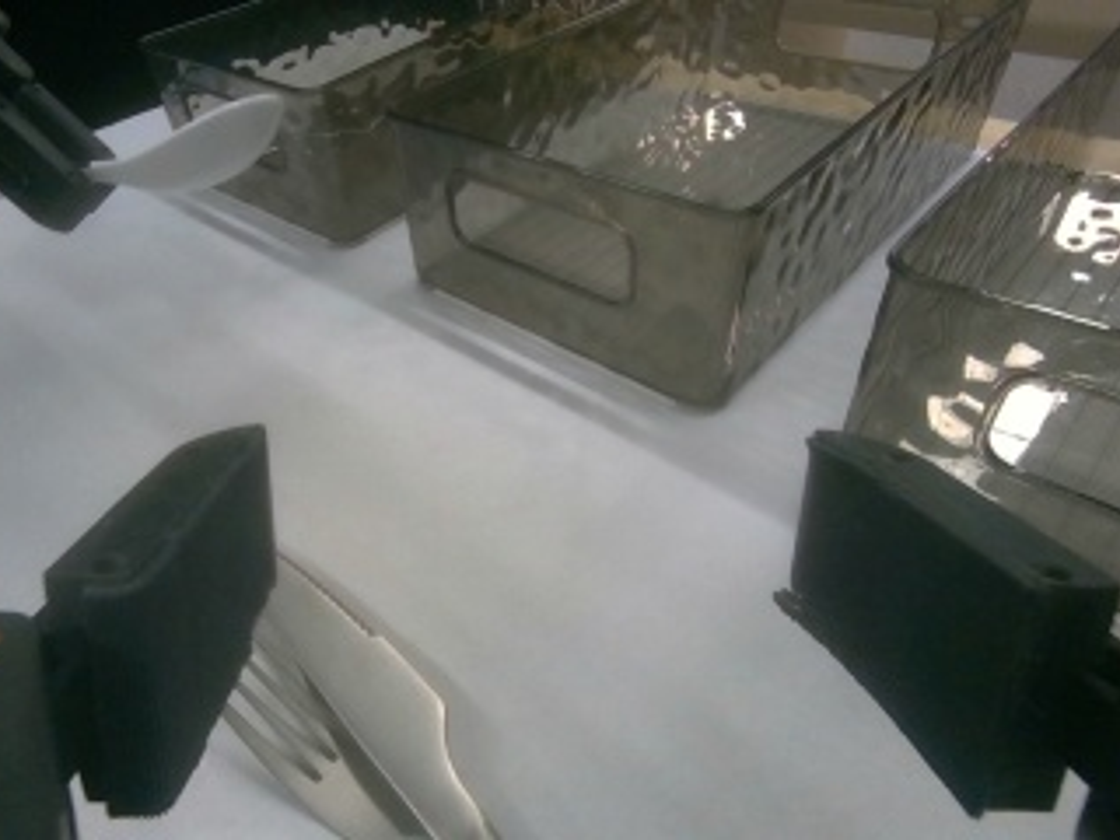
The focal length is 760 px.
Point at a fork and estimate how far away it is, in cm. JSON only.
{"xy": [285, 736], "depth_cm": 19.0}
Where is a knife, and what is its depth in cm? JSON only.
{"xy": [379, 698], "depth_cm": 19.2}
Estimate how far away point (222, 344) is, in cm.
32.0
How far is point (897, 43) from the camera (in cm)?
38.4
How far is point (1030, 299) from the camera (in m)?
0.292
